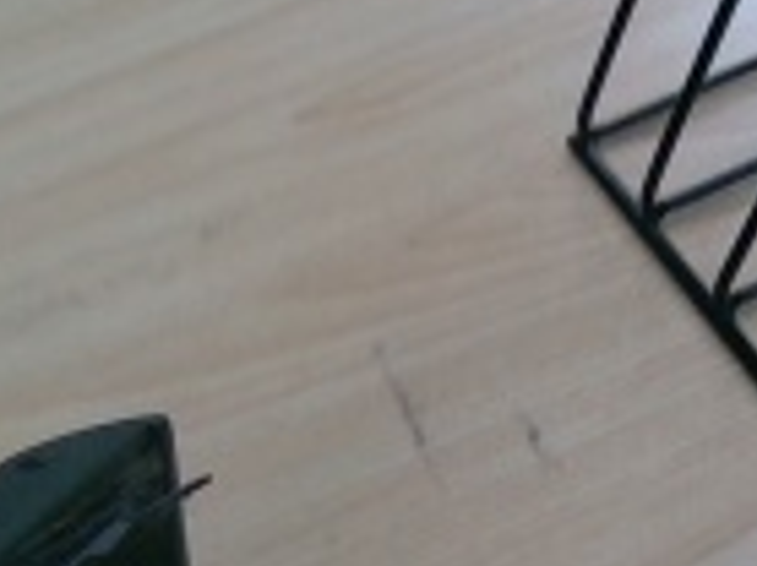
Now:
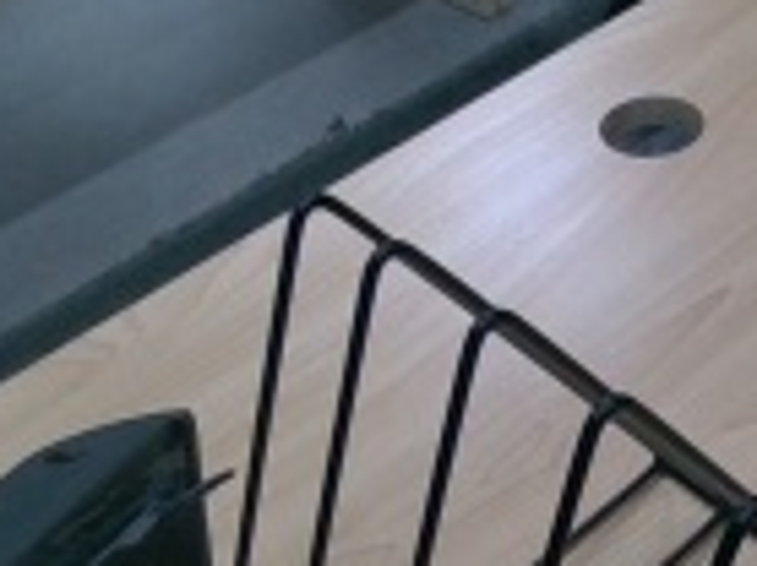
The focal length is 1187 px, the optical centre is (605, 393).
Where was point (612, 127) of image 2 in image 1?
out of view
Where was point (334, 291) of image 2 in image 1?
out of view
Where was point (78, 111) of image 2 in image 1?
out of view
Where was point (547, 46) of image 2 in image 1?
out of view
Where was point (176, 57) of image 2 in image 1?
out of view
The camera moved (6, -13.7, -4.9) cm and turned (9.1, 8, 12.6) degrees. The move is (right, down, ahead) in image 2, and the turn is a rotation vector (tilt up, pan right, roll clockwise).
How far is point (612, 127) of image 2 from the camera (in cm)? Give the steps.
Match in image 1: out of view, so can't triangulate
Depth ≈ 55.8 cm
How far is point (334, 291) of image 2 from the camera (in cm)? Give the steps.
Match in image 1: out of view, so can't triangulate
Depth ≈ 49.7 cm
